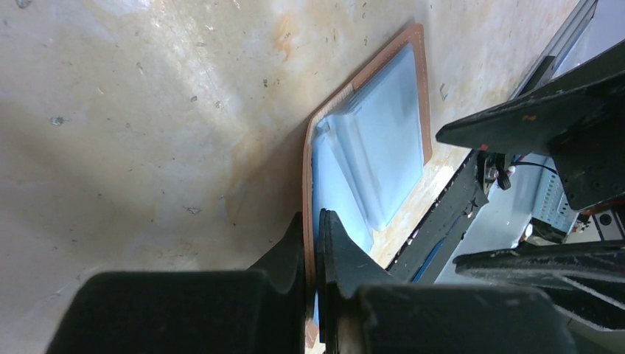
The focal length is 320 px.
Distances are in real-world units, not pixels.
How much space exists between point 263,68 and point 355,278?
8.1 centimetres

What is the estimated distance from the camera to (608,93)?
0.145 m

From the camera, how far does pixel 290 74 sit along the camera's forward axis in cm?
12.7

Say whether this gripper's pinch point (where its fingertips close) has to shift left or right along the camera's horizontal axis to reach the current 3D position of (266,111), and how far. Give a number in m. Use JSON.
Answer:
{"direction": "left", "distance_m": 0.020}

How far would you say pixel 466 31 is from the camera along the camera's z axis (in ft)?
0.729

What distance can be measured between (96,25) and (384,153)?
14.0 centimetres

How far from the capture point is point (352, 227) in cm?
17.6

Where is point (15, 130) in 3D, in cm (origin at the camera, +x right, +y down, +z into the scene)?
(-7.2, -1.1, 7.5)

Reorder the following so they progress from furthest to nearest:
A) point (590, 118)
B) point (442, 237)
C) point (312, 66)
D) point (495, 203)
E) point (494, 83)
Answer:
point (495, 203), point (442, 237), point (494, 83), point (590, 118), point (312, 66)

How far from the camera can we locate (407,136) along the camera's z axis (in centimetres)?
19.6

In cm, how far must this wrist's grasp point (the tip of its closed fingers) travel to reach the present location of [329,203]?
1.0

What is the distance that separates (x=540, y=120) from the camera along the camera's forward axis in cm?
16.3

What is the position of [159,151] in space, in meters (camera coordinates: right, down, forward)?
(-0.050, -0.008, 0.101)

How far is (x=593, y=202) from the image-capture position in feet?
0.545

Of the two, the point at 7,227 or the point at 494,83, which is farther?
the point at 494,83

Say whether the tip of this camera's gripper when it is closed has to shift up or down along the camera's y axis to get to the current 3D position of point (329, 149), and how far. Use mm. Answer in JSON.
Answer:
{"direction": "up", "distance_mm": 32}

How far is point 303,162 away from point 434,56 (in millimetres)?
125

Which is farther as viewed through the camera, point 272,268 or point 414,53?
point 414,53

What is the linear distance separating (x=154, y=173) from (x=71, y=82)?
3.3 centimetres

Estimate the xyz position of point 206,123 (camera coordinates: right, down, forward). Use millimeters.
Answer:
(-38, -18, 109)

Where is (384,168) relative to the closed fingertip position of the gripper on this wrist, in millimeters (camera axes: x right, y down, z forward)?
(39, -24, 36)

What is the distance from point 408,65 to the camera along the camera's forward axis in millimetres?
174

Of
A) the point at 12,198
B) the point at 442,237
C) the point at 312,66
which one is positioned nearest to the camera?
the point at 12,198

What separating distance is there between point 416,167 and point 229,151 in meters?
0.142

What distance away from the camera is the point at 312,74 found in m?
0.135

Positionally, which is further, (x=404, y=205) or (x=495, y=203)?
(x=495, y=203)

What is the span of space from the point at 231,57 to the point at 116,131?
0.043 metres
